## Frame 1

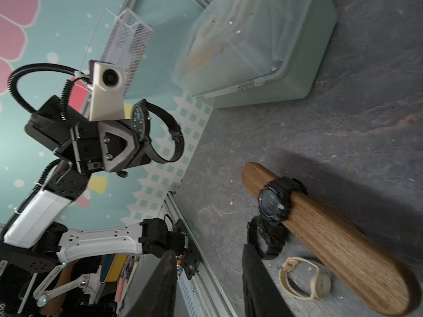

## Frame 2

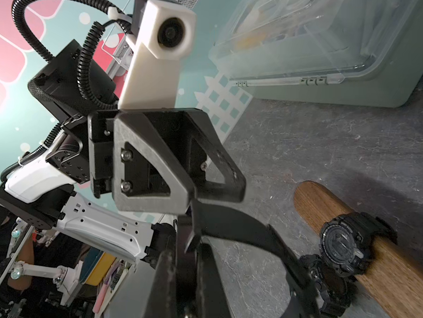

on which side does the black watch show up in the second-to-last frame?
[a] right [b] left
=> [b] left
